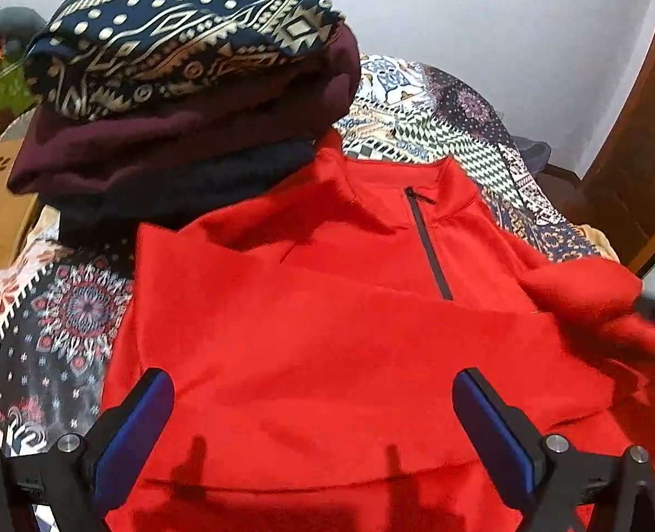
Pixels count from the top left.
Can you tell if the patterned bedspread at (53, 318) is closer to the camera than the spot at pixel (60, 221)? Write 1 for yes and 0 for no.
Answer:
1
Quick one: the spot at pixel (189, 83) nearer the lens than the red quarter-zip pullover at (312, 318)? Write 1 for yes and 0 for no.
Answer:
1
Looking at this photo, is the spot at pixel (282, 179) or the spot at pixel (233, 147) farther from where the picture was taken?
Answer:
The spot at pixel (282, 179).
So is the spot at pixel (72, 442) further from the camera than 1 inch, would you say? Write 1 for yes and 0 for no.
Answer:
1
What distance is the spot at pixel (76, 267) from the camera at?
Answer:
Approximately 9.1 inches.
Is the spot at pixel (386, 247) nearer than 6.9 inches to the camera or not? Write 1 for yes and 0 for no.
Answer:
0
